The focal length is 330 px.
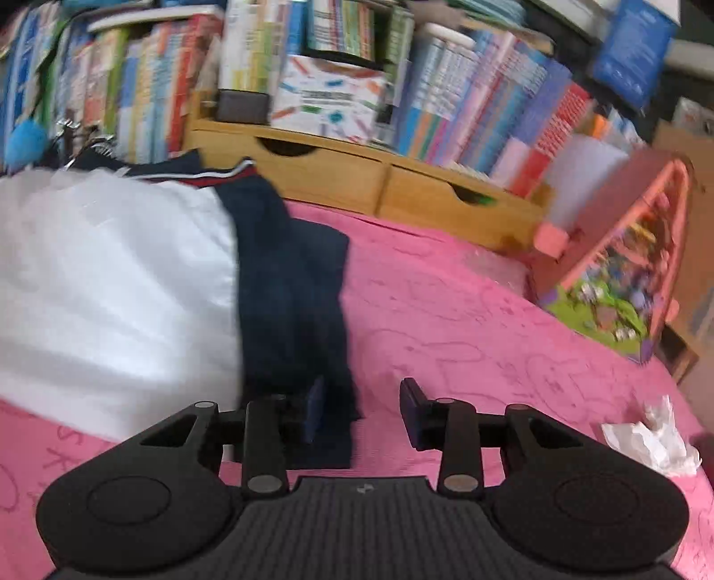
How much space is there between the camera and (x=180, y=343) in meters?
0.148

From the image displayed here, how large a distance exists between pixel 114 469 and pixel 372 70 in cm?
39.6

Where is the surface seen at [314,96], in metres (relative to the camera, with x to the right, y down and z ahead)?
(-0.055, -0.237, 0.318)

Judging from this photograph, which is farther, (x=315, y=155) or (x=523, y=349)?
(x=315, y=155)

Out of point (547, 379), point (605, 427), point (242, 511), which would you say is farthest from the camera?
point (547, 379)

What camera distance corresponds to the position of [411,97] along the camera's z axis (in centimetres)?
34.6

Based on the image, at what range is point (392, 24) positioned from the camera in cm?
31.5

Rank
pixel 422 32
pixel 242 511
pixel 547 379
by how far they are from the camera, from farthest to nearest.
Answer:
1. pixel 422 32
2. pixel 547 379
3. pixel 242 511

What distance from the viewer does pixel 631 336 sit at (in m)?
0.296

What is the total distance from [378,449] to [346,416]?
0.023m

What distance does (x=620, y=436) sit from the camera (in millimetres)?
185

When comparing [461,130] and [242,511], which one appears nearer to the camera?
[242,511]

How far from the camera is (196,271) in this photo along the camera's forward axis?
183 mm

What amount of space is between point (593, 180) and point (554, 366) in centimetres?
26.9

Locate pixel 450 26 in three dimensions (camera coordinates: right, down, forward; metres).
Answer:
(0.110, -0.360, 0.303)

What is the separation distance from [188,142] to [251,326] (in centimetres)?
29.3

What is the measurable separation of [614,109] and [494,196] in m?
0.249

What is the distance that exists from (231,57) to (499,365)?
18.23 inches

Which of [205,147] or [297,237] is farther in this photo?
[205,147]

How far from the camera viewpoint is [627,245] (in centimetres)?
26.8

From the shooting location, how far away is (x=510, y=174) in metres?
0.424

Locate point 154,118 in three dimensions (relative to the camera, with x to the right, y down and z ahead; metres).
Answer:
(-0.273, -0.248, 0.319)

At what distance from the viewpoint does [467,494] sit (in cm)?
5.4
